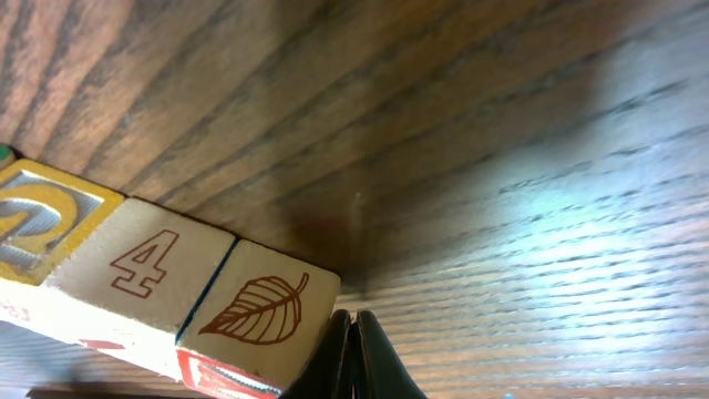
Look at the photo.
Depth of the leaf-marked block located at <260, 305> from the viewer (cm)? 8.7 cm
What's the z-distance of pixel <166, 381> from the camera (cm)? 21.9 cm
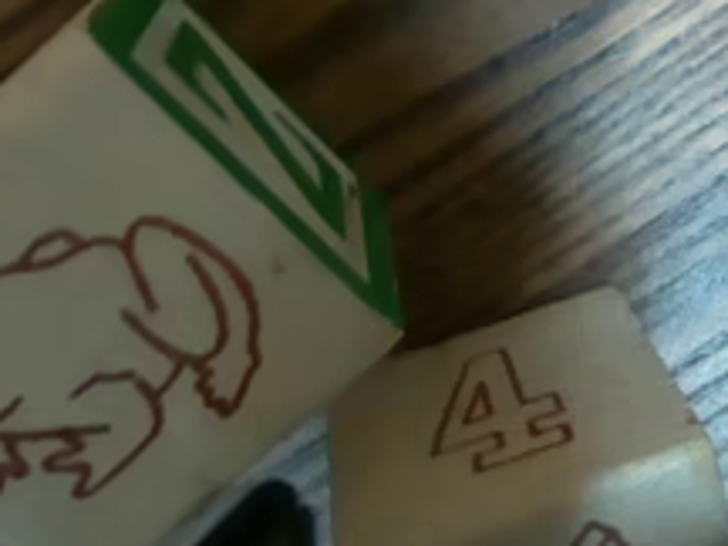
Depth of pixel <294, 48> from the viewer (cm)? 9.9 cm
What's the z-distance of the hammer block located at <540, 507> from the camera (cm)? 8.4 cm
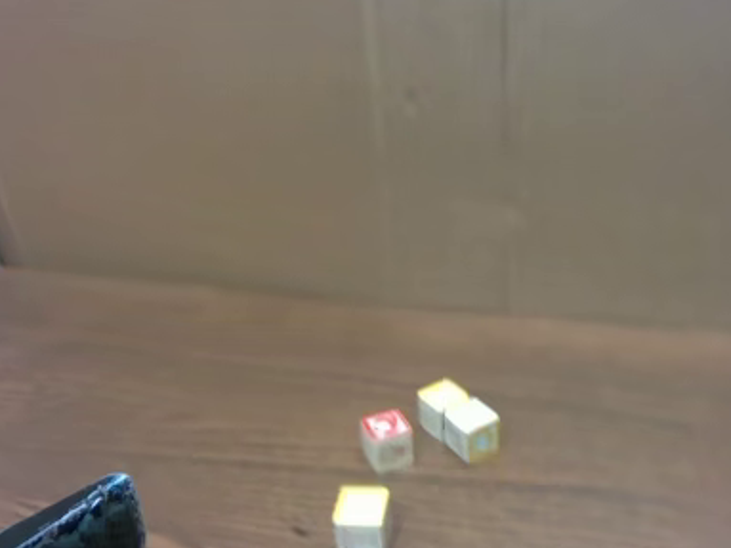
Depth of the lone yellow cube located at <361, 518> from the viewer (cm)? 36.9 cm
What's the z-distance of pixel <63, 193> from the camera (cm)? 94.3 cm
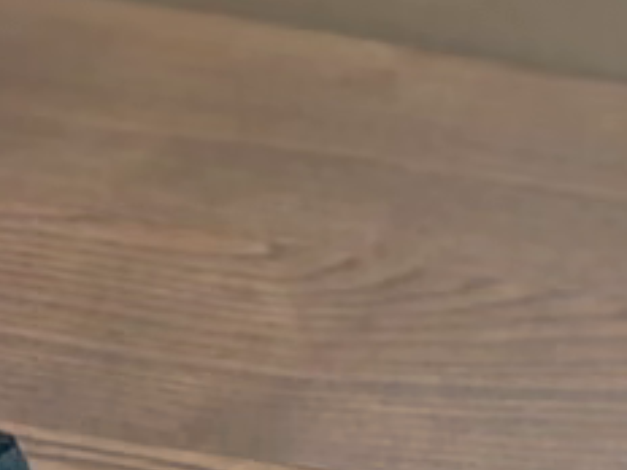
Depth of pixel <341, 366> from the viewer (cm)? 34.6 cm
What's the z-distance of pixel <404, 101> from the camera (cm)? 53.6 cm
